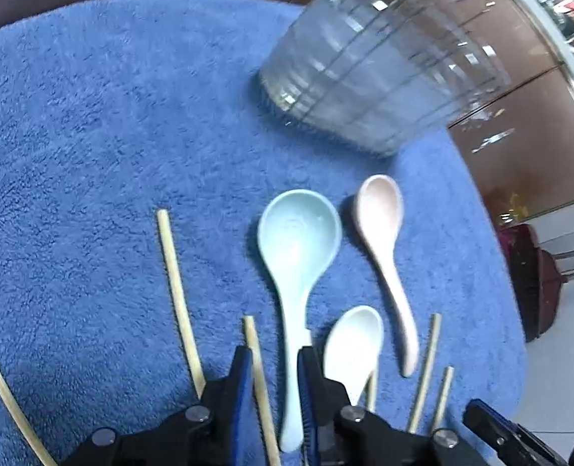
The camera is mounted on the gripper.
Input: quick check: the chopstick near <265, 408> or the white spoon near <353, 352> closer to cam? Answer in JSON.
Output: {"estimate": "chopstick"}
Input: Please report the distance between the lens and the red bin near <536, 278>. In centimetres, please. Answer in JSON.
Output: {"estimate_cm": 67.5}
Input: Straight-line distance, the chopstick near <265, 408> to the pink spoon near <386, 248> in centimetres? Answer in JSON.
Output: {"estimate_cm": 13.6}
